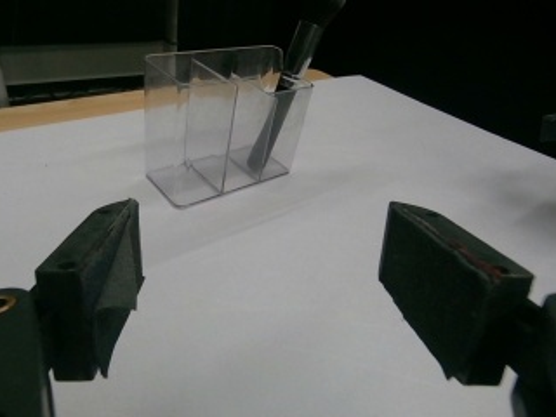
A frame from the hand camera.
Where along the depth axis is the holder, counting from the camera in mm? 270
Is the holder more than 200 mm in width? no
